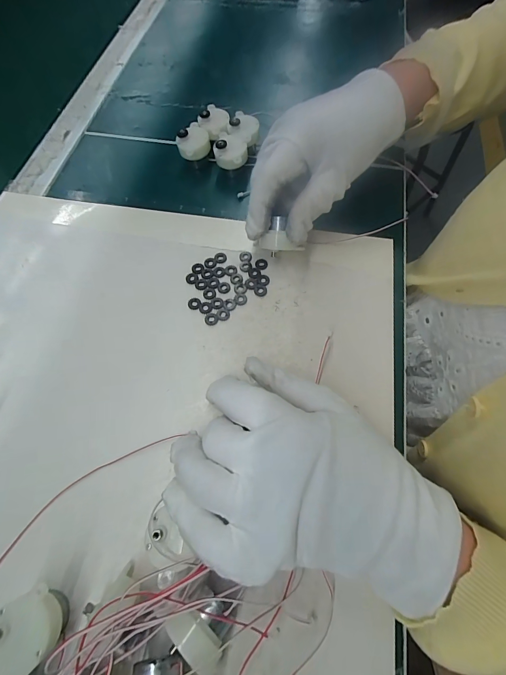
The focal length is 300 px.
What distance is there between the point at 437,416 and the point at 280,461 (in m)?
0.14

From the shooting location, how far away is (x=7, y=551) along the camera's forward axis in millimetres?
187

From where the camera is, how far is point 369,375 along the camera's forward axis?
228 millimetres

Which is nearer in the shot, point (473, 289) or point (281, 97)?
point (473, 289)

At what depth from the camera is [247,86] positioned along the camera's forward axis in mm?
371

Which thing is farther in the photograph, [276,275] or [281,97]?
[281,97]

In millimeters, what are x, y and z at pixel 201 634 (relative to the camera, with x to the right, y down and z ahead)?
(-25, 144, 148)

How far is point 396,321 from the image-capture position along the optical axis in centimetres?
24.4

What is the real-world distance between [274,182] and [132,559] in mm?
262

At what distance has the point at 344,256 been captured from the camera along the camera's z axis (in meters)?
0.27

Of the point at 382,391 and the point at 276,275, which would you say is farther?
the point at 276,275

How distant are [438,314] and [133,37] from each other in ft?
1.72

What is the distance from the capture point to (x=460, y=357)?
7.81 inches

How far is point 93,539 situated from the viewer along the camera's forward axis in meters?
0.19

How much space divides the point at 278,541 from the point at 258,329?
14.3cm

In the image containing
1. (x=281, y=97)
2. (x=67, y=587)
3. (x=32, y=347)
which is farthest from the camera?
(x=281, y=97)

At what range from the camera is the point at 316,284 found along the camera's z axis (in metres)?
0.26

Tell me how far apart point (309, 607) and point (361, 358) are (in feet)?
0.52

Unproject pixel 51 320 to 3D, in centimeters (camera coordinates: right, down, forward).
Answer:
(-16.9, -1.4, 25.6)

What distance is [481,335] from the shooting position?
18.2 centimetres

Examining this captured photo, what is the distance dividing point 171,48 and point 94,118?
15.1 centimetres

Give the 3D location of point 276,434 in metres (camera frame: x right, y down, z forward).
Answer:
(0.013, 0.051, 0.159)

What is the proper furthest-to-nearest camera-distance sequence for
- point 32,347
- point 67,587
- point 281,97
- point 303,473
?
point 281,97 → point 32,347 → point 67,587 → point 303,473
